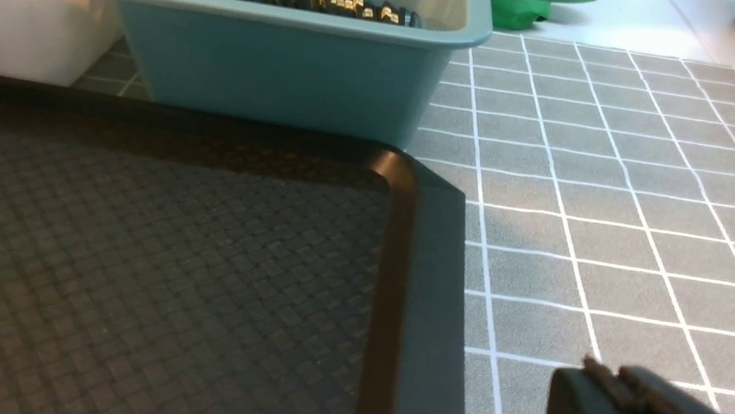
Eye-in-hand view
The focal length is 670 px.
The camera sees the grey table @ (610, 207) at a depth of 41 cm.
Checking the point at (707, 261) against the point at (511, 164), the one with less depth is the point at (707, 261).
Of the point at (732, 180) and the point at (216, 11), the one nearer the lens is the point at (216, 11).
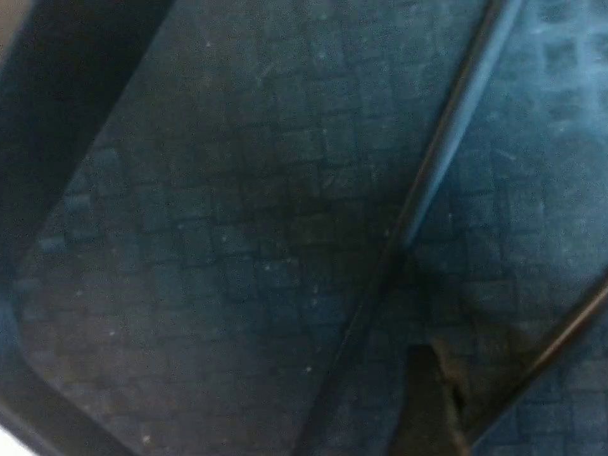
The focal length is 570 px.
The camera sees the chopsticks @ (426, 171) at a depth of 14 cm.
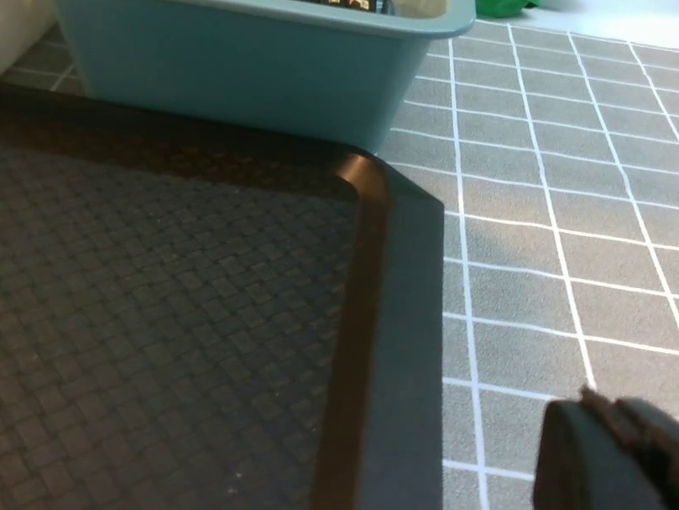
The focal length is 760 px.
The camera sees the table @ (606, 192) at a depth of 44 cm.
